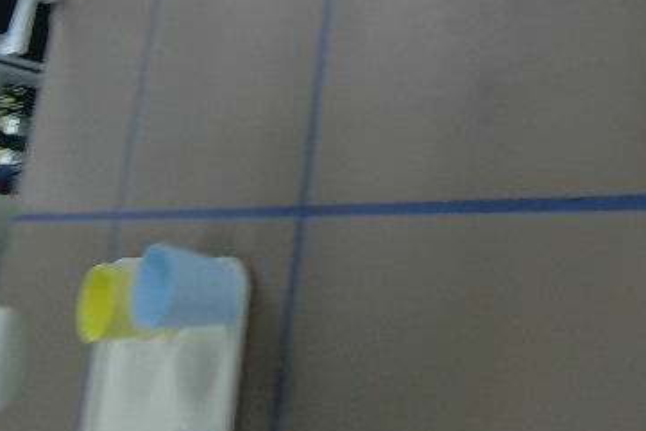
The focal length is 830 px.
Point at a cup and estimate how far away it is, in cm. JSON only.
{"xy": [183, 288], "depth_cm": 71.9}
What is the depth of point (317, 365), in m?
0.681
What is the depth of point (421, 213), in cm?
63.3
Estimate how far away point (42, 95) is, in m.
1.352
